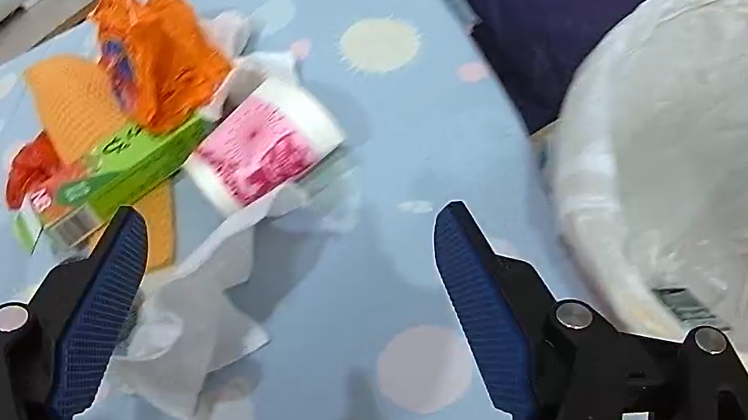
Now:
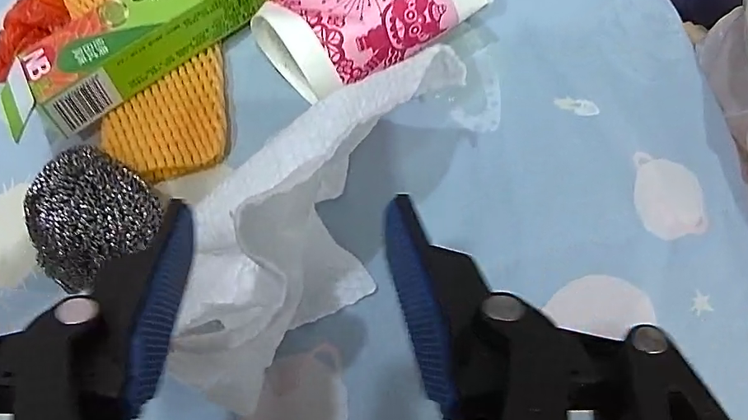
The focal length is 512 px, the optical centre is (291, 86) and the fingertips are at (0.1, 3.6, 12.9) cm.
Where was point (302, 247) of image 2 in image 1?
[215, 314]
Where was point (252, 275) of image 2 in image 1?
[180, 328]
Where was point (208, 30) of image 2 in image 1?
[159, 170]
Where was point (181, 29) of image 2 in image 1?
[139, 172]
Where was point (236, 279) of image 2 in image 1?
[170, 331]
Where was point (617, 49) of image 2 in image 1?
[455, 156]
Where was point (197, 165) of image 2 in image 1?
[153, 266]
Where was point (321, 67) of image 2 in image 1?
[224, 198]
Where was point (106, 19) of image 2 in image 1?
[87, 167]
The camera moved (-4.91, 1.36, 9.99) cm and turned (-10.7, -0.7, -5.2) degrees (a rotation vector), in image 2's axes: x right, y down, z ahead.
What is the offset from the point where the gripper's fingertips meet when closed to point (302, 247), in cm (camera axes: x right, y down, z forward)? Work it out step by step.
Match in image 1: (215, 314)
Lens distortion: too large to triangulate
Depth by eye: about 14.6 cm
Right of the camera: about 0.3 cm
Down from the camera: about 4.8 cm
From the fingertips = (right, down, depth) - fingertips = (0.3, 4.8, 14.6) - (0.1, 3.6, 12.9) = (0.2, 1.2, 1.7) cm
Would closing now pinch that exact spot? maybe
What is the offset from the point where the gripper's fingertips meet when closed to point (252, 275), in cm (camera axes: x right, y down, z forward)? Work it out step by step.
Match in image 1: (180, 328)
Lens distortion: too large to triangulate
Depth by eye: about 13.5 cm
Right of the camera: about -1.1 cm
Down from the camera: about 5.2 cm
From the fingertips = (right, down, depth) - fingertips = (-1.1, 5.2, 13.5) - (0.1, 3.6, 12.9) = (-1.2, 1.6, 0.6) cm
Would closing now pinch that exact spot? maybe
